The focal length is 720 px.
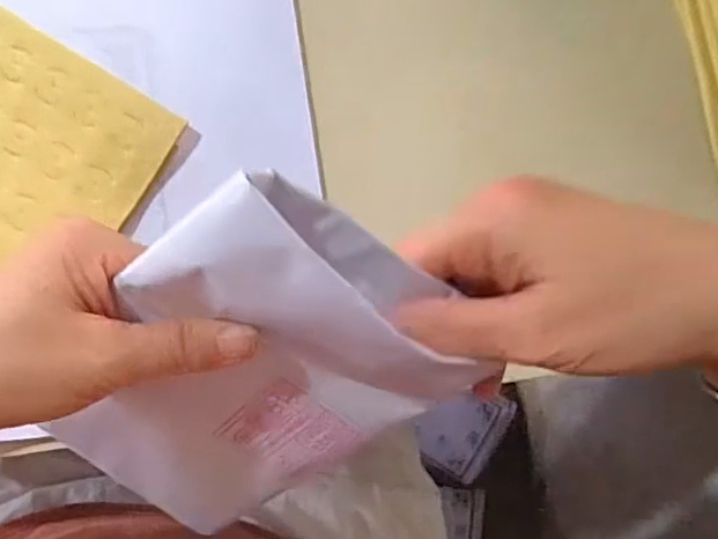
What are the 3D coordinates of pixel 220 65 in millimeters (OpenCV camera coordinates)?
(-90, -125, 459)

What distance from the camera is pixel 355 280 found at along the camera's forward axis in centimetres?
25.2

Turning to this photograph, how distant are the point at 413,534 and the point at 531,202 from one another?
14.31 inches

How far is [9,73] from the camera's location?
1.285 ft

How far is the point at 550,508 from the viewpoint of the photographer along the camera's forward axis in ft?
3.418

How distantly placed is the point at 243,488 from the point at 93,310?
0.430ft

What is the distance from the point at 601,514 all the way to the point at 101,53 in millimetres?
831

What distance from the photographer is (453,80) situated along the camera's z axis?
53.3 cm

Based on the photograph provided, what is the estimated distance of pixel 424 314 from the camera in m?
0.255

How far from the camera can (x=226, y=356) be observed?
0.258m

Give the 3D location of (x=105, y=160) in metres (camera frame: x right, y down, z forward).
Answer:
(-0.142, -0.059, 0.390)

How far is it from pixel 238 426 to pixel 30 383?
0.324 ft

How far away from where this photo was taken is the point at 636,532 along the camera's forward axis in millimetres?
853

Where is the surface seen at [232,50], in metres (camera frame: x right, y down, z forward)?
(-0.084, -0.137, 0.469)

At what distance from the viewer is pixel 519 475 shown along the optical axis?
1.095 m

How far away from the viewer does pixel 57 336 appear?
9.03 inches
